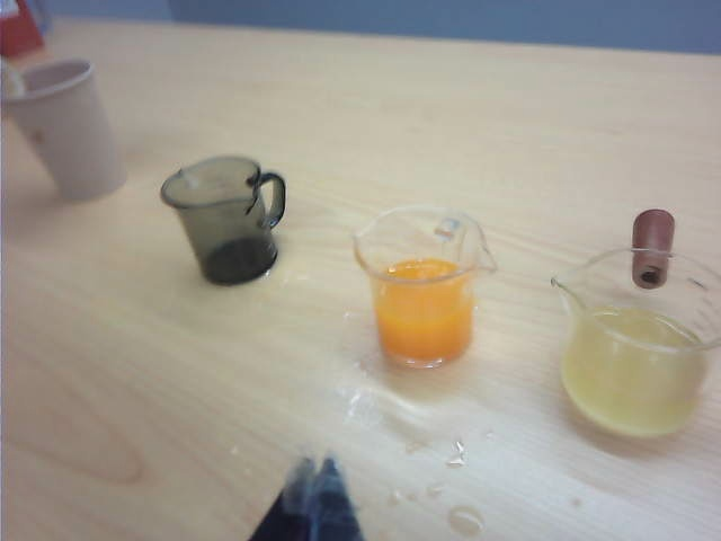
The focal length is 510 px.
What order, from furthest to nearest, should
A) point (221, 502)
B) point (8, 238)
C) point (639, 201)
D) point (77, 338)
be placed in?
point (8, 238)
point (639, 201)
point (77, 338)
point (221, 502)

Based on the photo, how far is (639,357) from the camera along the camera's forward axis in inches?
8.17

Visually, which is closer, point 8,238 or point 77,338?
point 77,338

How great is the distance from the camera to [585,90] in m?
0.48

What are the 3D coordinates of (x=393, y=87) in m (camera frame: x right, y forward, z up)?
(0.028, 0.544, 0.192)

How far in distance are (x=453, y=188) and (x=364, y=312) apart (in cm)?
14.0

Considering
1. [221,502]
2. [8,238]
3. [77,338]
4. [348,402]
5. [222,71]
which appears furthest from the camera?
[222,71]

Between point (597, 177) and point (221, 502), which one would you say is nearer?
point (221, 502)

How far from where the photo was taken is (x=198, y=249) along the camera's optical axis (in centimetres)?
31.1

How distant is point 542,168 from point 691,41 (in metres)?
0.27

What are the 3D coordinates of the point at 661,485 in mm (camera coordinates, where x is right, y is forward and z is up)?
(114, 199, -84)

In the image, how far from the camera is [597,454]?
212mm

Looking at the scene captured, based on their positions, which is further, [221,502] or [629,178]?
[629,178]

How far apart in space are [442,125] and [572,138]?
11.2cm

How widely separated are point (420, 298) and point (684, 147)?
0.934 feet

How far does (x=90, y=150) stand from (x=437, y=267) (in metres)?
0.31

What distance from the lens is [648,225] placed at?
0.25 meters

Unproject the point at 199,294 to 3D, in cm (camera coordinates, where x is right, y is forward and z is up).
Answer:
(-10.4, 32.0, -1.6)

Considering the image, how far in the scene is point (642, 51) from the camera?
53.9cm

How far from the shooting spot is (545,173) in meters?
0.38

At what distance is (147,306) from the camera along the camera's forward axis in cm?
31.6

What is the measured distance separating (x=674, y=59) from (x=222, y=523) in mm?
576

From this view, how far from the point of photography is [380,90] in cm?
54.3
